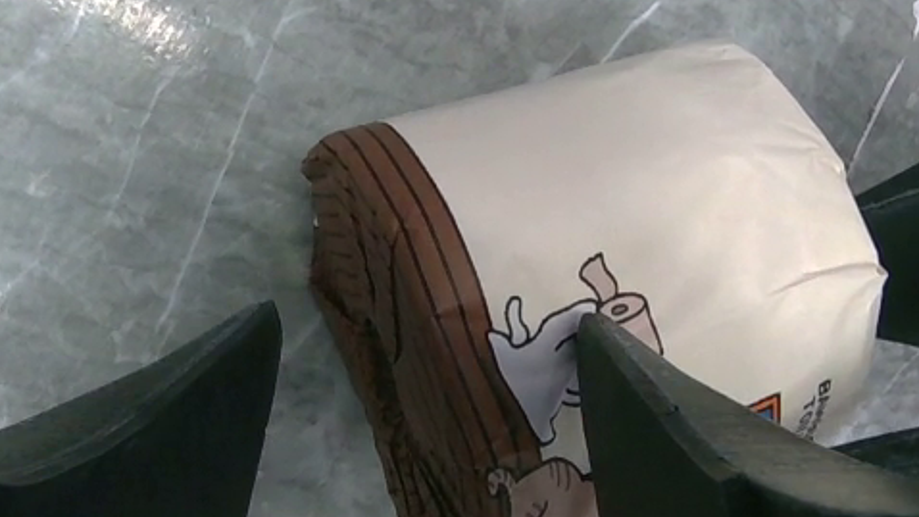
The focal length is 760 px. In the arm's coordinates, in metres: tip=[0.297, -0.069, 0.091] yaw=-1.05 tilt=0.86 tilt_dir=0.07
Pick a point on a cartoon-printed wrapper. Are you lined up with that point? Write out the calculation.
Cartoon-printed wrapper: pixel (660, 193)
Going straight down, the gripper lands at: (425, 326)
Gap right in the image ≈ 0.047 m
Gap up in the image ≈ 0.026 m
Image right, in the arm's axes = (cos(yaw), sin(yaw)) = (cos(-1.05), sin(-1.05)) = (0.498, -0.867)
Image up, in the arm's axes = (-sin(yaw), cos(yaw)) = (0.867, 0.498)
Move = gap right × image right + gap up × image up = 0.047 × (0.498, -0.867) + 0.026 × (0.867, 0.498) = (0.046, -0.028) m
Goal = tip + move = (0.297, -0.069) + (0.046, -0.028) = (0.343, -0.097) m
Length of the move = √(0.046² + (-0.028)²) = 0.054 m
Lined up (within 0.02 m)? 0.054 ≥ 0.02, so no
